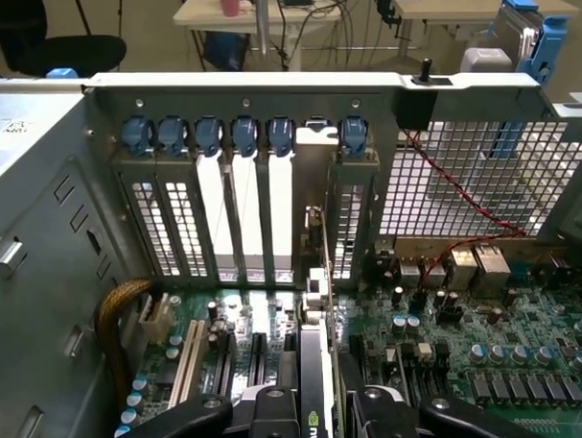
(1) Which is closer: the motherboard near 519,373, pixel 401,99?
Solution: Pixel 401,99
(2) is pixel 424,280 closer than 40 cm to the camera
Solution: Yep
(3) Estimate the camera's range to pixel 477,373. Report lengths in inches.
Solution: 9.0 in
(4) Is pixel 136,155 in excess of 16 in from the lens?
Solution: Nope
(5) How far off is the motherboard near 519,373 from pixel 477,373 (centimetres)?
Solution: 2.5 cm
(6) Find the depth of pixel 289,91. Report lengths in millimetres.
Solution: 195 mm
